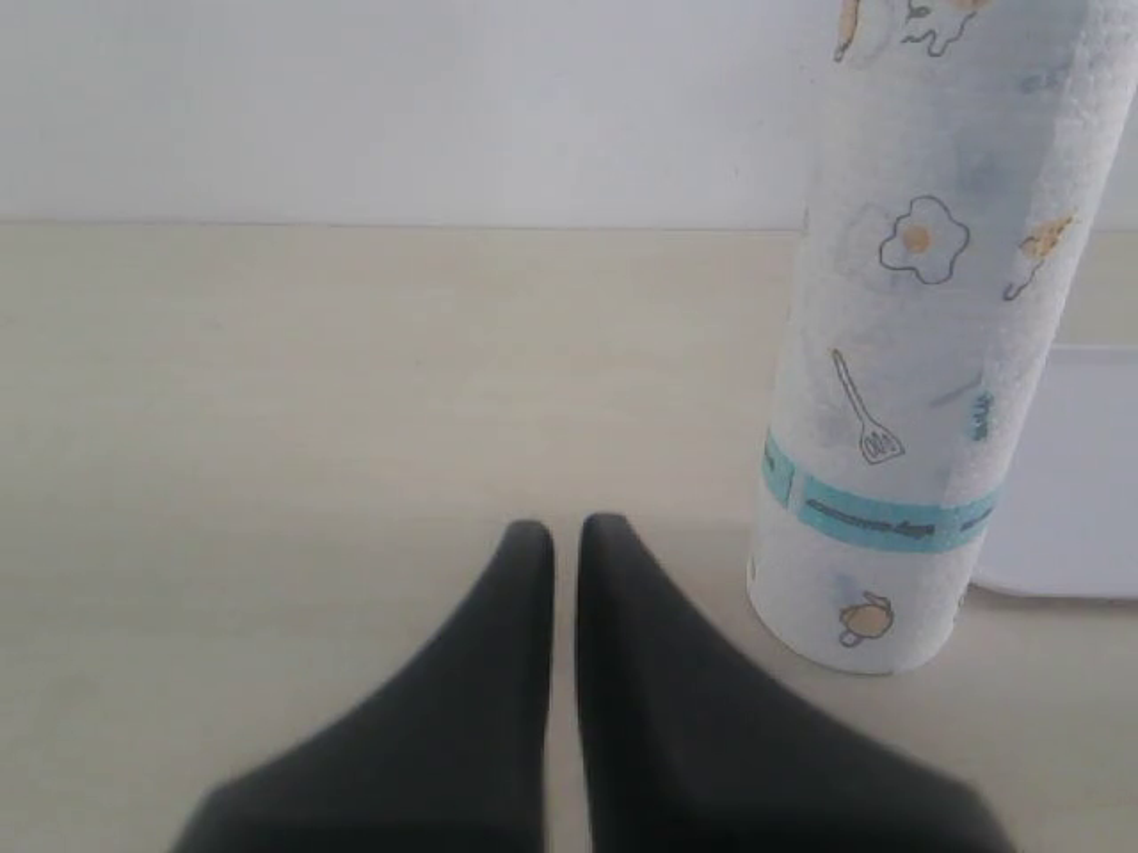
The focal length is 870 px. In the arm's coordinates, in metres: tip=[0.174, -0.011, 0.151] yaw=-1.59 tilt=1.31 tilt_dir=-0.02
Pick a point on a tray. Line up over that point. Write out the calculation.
Tray: pixel (1076, 482)
Where the gripper would land: below the picture
Offset right in the picture: about 0.246 m
Offset up in the picture: about 0.238 m
Picture right, in the arm's axes = (cos(yaw), sin(yaw)) = (cos(-1.59), sin(-1.59)) = (-0.019, -1.000)
Picture up, in the arm's axes = (-sin(yaw), cos(yaw)) = (1.000, -0.019)
Move = offset right * picture right + offset up * picture up = 0.246 * (-0.019, -1.000) + 0.238 * (1.000, -0.019) = (0.233, -0.251) m
Goal = tip + move = (0.174, -0.011) + (0.233, -0.251) = (0.407, -0.262) m
Distance to move = sqrt(0.233^2 + (-0.251)^2) = 0.342 m
Lined up to begin with (within 0.02 m)? 0.342 >= 0.02, so no
